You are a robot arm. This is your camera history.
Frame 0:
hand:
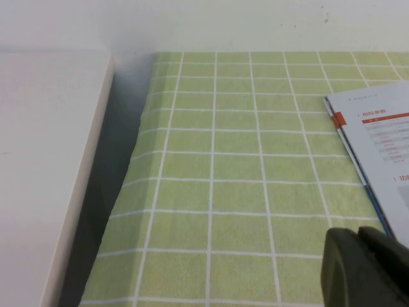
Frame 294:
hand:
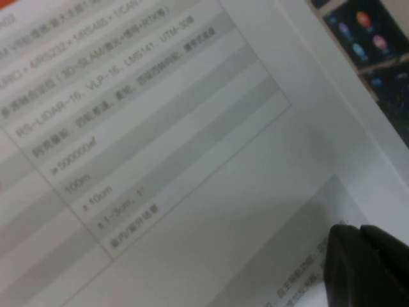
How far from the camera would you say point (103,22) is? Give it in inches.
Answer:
4.9 inches.
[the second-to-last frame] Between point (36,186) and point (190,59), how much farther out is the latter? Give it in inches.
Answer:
8.0 inches.
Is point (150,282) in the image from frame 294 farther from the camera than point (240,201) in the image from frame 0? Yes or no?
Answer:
No.
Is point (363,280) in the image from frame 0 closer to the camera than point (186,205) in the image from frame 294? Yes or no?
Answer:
Yes.
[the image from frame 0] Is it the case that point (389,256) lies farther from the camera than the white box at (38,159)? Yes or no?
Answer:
No.
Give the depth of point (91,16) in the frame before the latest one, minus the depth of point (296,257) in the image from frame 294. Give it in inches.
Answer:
16.4 inches.
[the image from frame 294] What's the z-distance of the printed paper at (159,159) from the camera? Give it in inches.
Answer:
4.8 inches.
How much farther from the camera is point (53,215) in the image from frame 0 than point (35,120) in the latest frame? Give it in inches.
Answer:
8.5 inches.
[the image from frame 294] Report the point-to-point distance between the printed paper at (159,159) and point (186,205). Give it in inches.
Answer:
0.7 inches.
